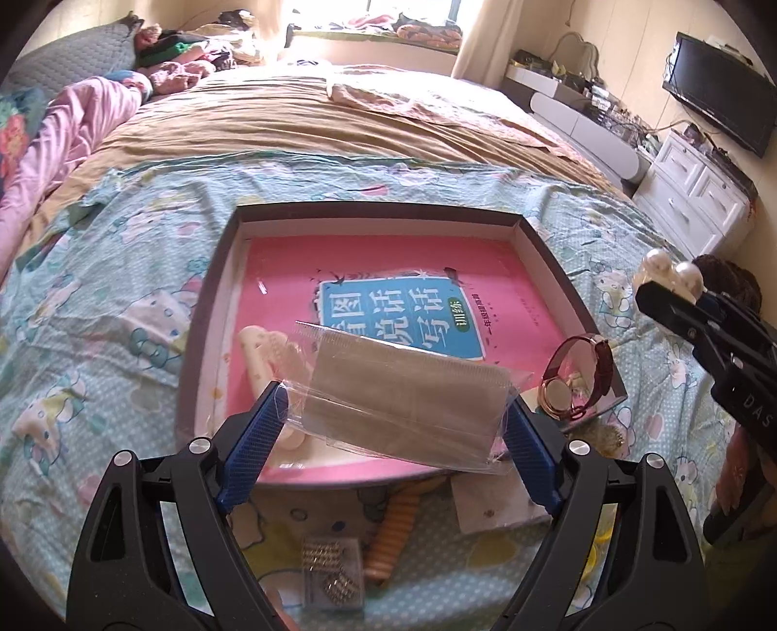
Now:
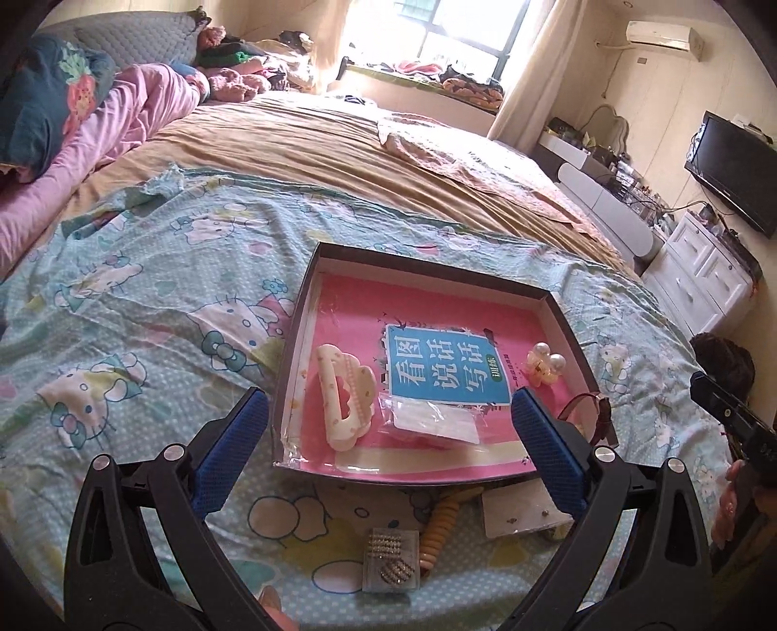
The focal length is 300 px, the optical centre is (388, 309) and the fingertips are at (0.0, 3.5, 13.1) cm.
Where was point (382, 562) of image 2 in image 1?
[323, 574]
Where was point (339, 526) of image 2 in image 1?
[276, 531]
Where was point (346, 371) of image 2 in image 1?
[272, 353]
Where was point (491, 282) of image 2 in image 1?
[453, 214]
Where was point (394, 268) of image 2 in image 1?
[331, 216]
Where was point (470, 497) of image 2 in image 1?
[436, 485]
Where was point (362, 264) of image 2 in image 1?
[292, 219]
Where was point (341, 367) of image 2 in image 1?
[266, 349]
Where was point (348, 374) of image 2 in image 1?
[275, 355]
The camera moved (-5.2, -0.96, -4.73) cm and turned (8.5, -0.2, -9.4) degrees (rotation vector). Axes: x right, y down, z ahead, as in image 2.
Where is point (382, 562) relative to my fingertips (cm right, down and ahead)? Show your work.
Match in image 1: (323, 574)
Lens distortion: too large to triangulate
Depth: about 12.6 cm
Right of the camera: about -0.3 cm
Down from the camera: about 14.5 cm
Offset = (right, down, depth) - fingertips = (-0.3, 14.5, 12.6) - (0.0, 3.5, 13.1) = (-0.3, 11.0, -0.5) cm
Is that point where the fingertips would close? no
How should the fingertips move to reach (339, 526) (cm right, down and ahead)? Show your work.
Match in image 1: (276, 531)
Lens distortion: too large to triangulate
Depth: about 15.3 cm
Right of the camera: about -3.1 cm
Down from the camera: about 13.9 cm
Offset = (right, down, depth) - fingertips = (-3.1, 13.9, 15.3) - (0.0, 3.5, 13.1) = (-3.1, 10.4, 2.2) cm
Is that point where the fingertips would close? no
